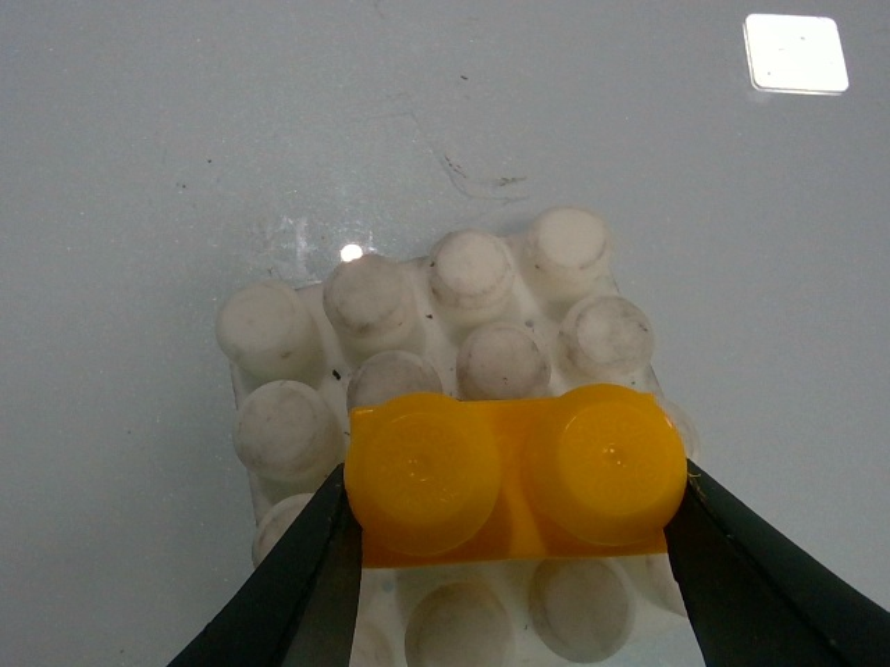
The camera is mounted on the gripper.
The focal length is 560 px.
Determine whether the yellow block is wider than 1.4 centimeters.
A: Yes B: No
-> A
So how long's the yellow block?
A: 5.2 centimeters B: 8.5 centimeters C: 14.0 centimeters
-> A
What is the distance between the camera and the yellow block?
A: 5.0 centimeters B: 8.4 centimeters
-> B
